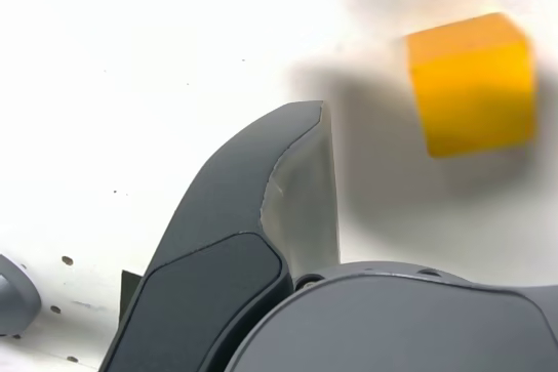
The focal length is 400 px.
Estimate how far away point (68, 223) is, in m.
0.265
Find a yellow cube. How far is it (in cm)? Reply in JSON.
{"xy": [470, 67], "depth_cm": 13.7}
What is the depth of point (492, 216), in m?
0.216
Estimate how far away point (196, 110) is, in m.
0.208
